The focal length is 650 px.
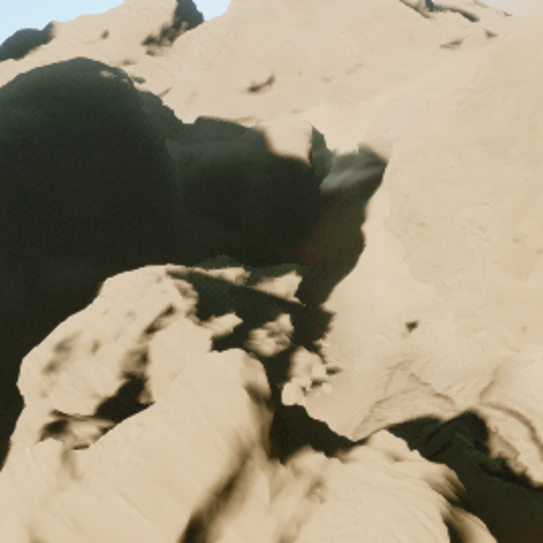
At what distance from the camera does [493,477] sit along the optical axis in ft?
106

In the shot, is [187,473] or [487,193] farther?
[487,193]

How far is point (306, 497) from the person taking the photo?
2601 centimetres

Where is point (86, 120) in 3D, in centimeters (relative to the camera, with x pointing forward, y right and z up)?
(5850, -1650, 1392)

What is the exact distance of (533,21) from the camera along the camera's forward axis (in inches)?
1693

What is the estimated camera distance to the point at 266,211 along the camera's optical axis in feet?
216

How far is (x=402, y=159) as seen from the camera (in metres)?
50.3

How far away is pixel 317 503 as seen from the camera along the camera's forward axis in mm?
25830

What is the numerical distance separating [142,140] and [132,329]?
22.8 metres

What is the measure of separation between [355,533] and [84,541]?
9.21 meters

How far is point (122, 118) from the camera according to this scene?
195 feet

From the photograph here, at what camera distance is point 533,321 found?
124 ft

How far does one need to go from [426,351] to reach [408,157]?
15529 millimetres

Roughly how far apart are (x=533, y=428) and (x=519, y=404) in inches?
78.0

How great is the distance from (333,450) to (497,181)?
2400 cm

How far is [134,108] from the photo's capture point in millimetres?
61236

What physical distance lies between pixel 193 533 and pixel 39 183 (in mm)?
41101

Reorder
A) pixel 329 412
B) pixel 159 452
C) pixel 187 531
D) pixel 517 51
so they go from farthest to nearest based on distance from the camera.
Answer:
pixel 517 51 → pixel 329 412 → pixel 159 452 → pixel 187 531

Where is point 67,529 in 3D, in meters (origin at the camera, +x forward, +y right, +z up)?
(24.81, -6.85, -8.59)

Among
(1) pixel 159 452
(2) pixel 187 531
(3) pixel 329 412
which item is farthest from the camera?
(3) pixel 329 412

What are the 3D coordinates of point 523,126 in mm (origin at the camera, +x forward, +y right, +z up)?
(40731, 16787, 9651)

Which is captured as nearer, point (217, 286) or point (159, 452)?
point (159, 452)
